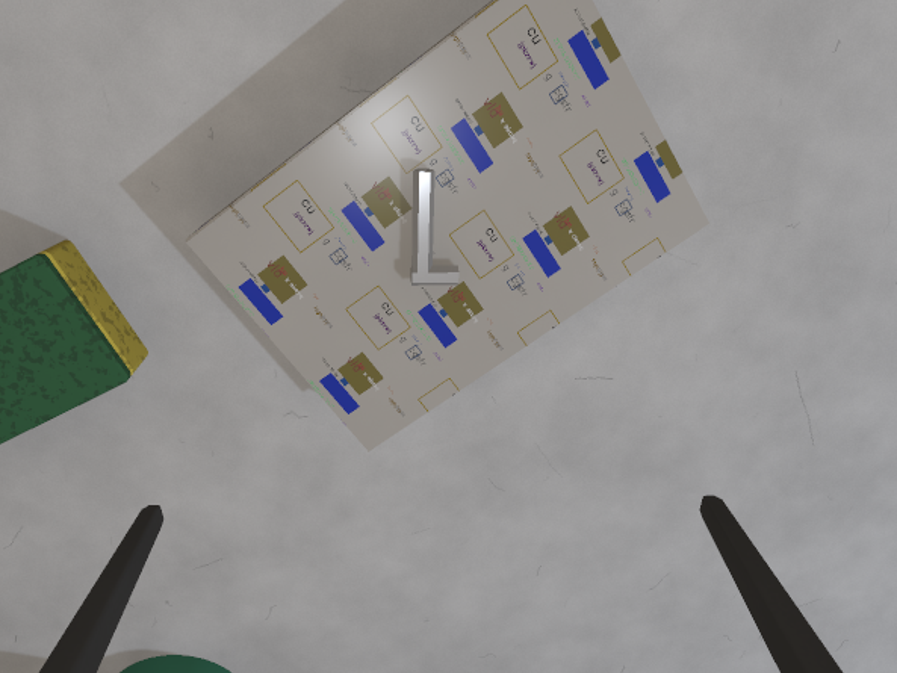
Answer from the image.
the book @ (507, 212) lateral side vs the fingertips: right
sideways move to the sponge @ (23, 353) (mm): left by 169
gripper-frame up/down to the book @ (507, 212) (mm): up by 9
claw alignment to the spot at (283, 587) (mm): left by 78, then down by 208
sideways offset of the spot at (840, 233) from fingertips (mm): right by 203
